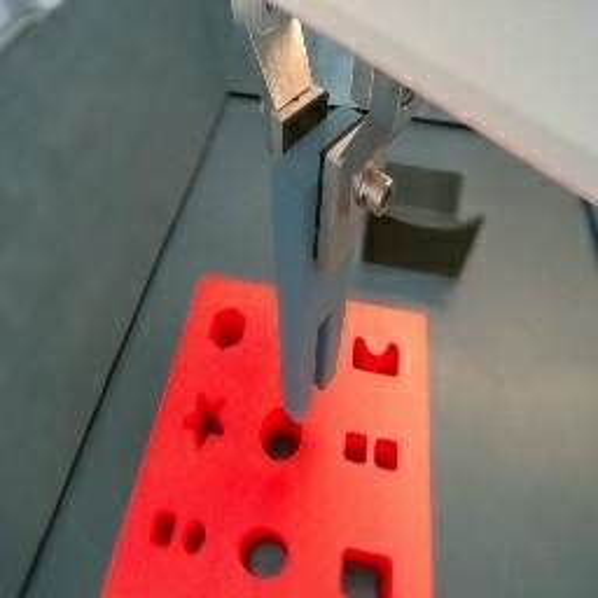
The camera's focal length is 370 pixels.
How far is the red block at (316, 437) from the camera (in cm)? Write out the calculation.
True span ≈ 23.0 cm
Edge pixels: (153, 437), (428, 437)
Span in the image = 428 - 153 = 275 px
Distance = focal length × true span / span in the image = 370 × 23.0 / 275 = 30.9 cm
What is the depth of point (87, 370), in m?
0.36
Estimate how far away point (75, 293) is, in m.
0.37
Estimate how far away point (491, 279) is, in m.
0.44
